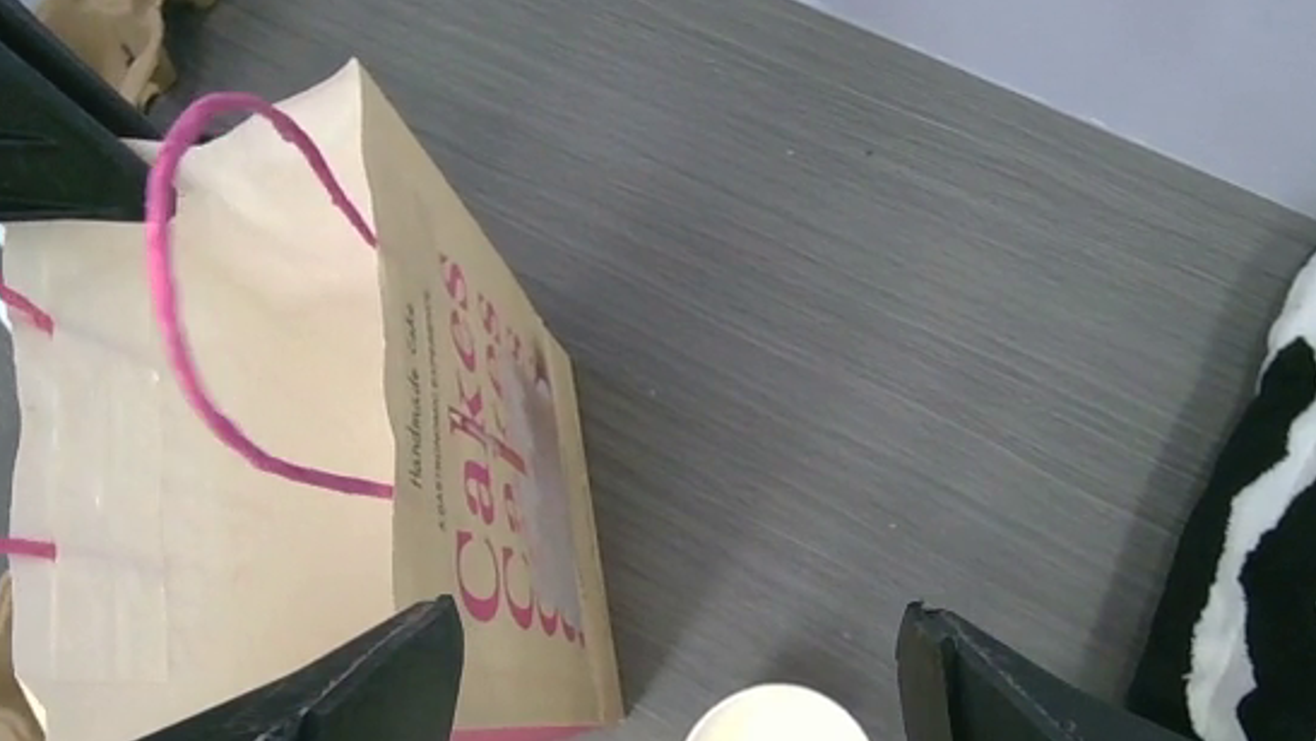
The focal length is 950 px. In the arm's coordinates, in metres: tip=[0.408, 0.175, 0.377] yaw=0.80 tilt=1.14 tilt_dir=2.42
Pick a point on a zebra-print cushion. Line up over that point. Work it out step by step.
Zebra-print cushion: at (1307, 636)
Where the gripper would land: (763, 719)
Offset right in the picture ≈ 0.213 m
Offset up in the picture ≈ 0.028 m
Picture right, in the arm's axes = (cos(yaw), sin(yaw)) = (cos(0.80), sin(0.80)) = (0.697, 0.717)
Picture up, in the arm's axes = (-sin(yaw), cos(yaw)) = (-0.717, 0.697)
Move = offset right * picture right + offset up * picture up = 0.213 * (0.697, 0.717) + 0.028 * (-0.717, 0.697) = (0.128, 0.172) m
New position = tip + move = (0.408, 0.175) + (0.128, 0.172) = (0.536, 0.347) m
Length of the move = sqrt(0.128^2 + 0.172^2) = 0.214 m
Lined up before moving (within 0.02 m)? 0.214 >= 0.02, so no
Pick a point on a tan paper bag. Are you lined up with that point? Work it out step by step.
Tan paper bag: at (398, 364)
Where the gripper would land: (763, 719)
Offset right in the picture ≈ -0.091 m
Offset up in the picture ≈ 0.086 m
Picture right, in the arm's axes = (cos(yaw), sin(yaw)) = (cos(0.80), sin(0.80)) = (0.697, 0.717)
Picture up, in the arm's axes = (-sin(yaw), cos(yaw)) = (-0.717, 0.697)
Move = offset right * picture right + offset up * picture up = -0.091 * (0.697, 0.717) + 0.086 * (-0.717, 0.697) = (-0.125, -0.005) m
New position = tip + move = (0.408, 0.175) + (-0.125, -0.005) = (0.283, 0.170) m
Length of the move = sqrt((-0.125)^2 + (-0.005)^2) = 0.125 m
Lined up (within 0.02 m)? 0.125 >= 0.02, so no
